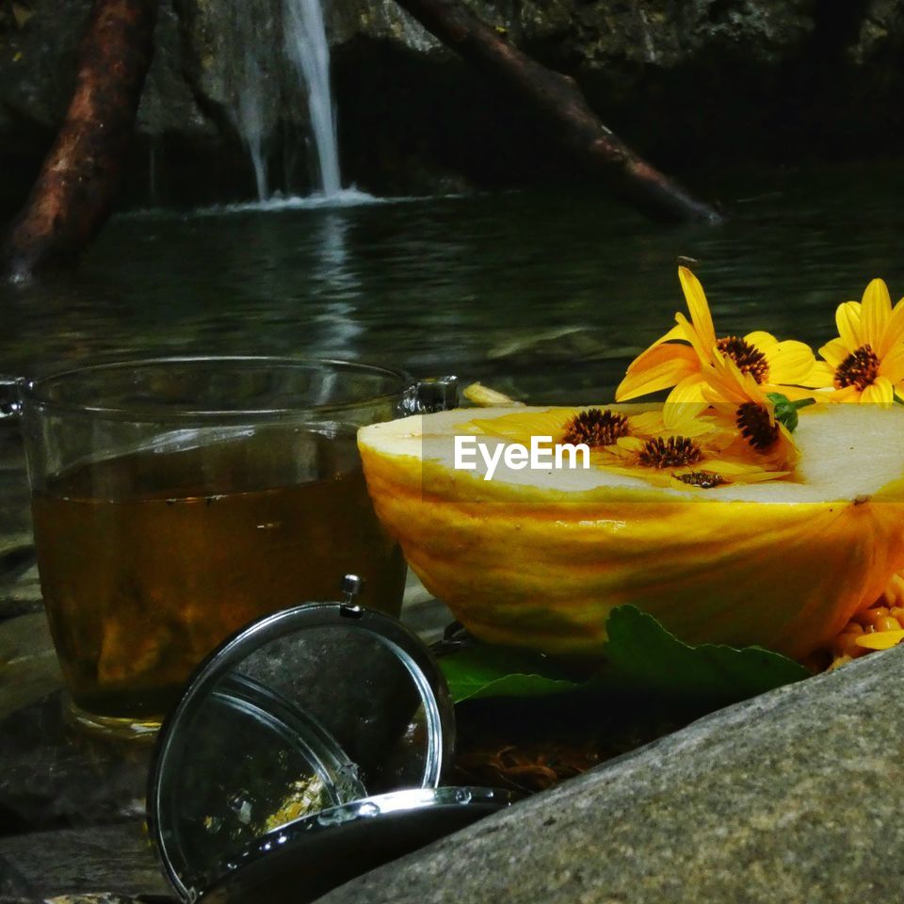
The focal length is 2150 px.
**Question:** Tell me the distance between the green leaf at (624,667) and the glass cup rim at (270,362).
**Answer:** ~0.178 m

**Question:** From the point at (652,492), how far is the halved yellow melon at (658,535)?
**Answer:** ~0.009 m

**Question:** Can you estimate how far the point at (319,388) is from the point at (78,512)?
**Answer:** Straight line: 0.081 m.

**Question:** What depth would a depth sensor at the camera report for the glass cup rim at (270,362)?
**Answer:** Close to 0.584 m.

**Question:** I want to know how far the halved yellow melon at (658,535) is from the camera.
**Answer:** It's 0.454 m away.

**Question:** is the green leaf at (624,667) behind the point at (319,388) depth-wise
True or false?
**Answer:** False.

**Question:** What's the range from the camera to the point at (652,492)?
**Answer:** Approximately 0.455 m.

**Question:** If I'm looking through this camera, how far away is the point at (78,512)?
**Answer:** Approximately 0.522 m.

